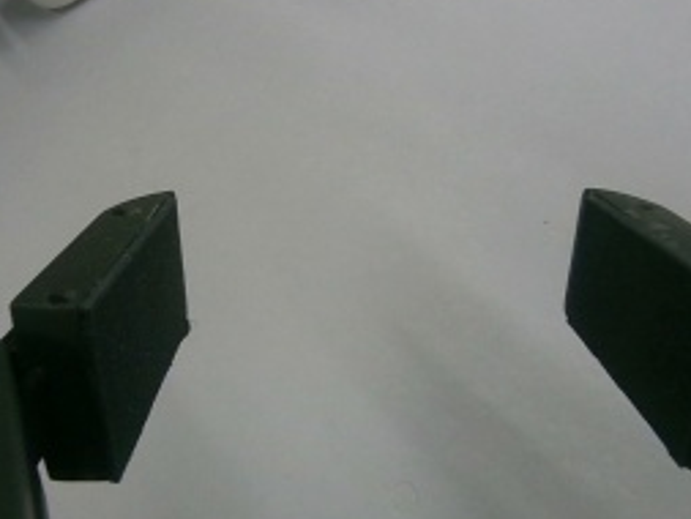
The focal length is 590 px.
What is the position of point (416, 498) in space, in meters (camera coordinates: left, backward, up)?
(-0.017, -0.144, -0.057)

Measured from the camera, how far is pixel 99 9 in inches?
12.99

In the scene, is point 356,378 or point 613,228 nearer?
point 613,228

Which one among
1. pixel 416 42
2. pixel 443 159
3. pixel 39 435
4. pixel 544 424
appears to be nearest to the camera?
pixel 39 435

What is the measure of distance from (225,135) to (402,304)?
0.11 meters

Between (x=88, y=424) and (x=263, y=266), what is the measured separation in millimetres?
125

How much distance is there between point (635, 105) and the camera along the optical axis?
196 mm

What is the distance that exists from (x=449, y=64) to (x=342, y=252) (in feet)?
0.31

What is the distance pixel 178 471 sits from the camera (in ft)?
0.54

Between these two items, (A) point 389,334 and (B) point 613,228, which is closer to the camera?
(B) point 613,228

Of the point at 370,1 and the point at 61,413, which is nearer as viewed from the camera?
the point at 61,413

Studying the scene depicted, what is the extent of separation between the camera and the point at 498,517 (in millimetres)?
137

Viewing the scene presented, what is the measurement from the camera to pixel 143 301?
87mm

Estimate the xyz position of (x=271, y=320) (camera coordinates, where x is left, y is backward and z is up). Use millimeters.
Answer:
(23, -184, -19)

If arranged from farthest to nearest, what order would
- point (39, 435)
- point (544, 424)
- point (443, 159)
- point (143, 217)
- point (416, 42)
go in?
point (416, 42), point (443, 159), point (544, 424), point (143, 217), point (39, 435)

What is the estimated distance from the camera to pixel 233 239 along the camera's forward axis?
0.21m

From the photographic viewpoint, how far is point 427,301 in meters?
0.17

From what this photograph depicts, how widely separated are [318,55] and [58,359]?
0.21m

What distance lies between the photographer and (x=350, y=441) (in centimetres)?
15.7

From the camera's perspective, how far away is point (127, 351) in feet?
0.26

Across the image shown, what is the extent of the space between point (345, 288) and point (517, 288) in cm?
5.1

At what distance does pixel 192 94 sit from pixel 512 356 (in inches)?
7.19

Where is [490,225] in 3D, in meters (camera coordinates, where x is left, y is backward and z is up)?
(-0.045, -0.184, 0.011)
